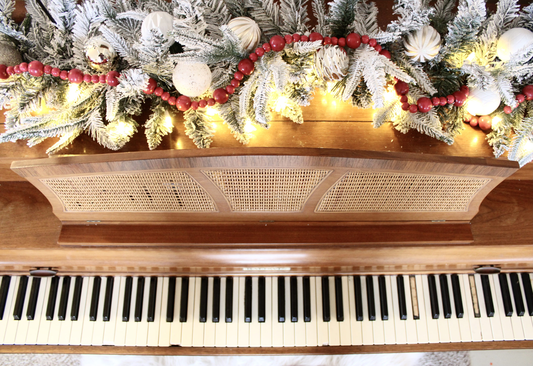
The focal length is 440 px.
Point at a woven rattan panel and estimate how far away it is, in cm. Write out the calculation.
Position in the image: (131, 193)
Edge pixels: (42, 181), (208, 195)
Apparent size = sqrt((208 - 42)^2 + (195 - 181)^2) = 167 px
Actual size: about 30.8 cm
Depth = focal length * actual size / apparent size = 440 * 30.8 / 167 = 81.1 cm
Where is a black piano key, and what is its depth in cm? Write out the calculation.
Position in the image: (261, 299)
Edge pixels: (261, 276), (262, 322)
Apparent size = sqrt((262 - 261)^2 + (322 - 276)^2) = 46 px
Actual size: about 10.5 cm
Depth = focal length * actual size / apparent size = 440 * 10.5 / 46 = 100.4 cm
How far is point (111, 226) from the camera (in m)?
0.918
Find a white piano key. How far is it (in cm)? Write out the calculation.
Position in the image: (353, 315)
Edge pixels: (349, 275), (357, 345)
Apparent size = sqrt((357 - 349)^2 + (345 - 275)^2) = 70 px
Actual size: about 16.0 cm
Depth = focal length * actual size / apparent size = 440 * 16.0 / 70 = 100.6 cm
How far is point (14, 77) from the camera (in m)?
0.790
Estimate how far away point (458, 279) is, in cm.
102.4
